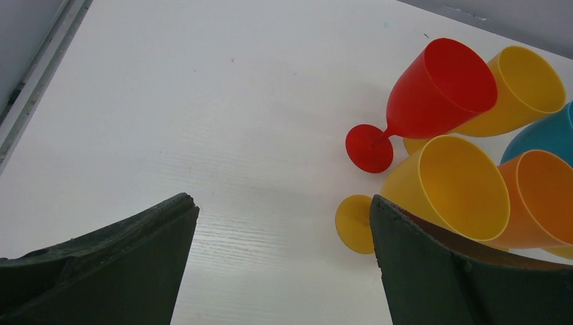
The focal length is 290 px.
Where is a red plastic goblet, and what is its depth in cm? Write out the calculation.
Position in the image: (450, 88)
Opposite edges: (346, 141), (484, 61)
Size in pixels = sqrt((484 - 346)^2 + (141 - 61)^2) = 160 px
Physical size ≈ 18.2 cm
Distance = focal length * physical size / size in pixels = 290 * 18.2 / 160 = 33.0 cm
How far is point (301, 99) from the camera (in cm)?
41.7
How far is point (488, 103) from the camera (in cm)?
27.5
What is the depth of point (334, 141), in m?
0.41
